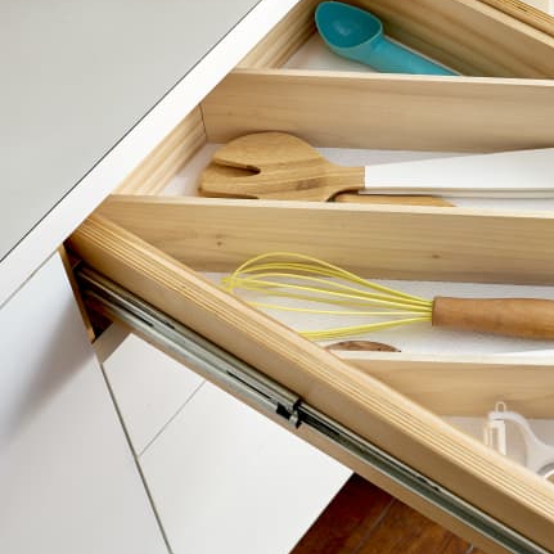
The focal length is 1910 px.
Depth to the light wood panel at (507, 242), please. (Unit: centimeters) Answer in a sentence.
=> Relative to the camera, the light wood panel at (507, 242) sits at a depth of 136.4 centimeters.
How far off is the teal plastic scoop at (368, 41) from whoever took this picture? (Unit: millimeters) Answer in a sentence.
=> The estimated depth of the teal plastic scoop at (368, 41) from the camera is 1527 millimeters.
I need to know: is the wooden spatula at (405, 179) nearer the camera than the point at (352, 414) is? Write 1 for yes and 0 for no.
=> 0
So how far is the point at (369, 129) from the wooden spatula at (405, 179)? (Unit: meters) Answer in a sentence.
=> A straight line from the point at (369, 129) to the wooden spatula at (405, 179) would be 0.065 meters long.
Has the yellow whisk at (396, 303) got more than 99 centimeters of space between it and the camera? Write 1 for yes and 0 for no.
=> 1
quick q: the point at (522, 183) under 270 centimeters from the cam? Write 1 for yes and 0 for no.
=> 1
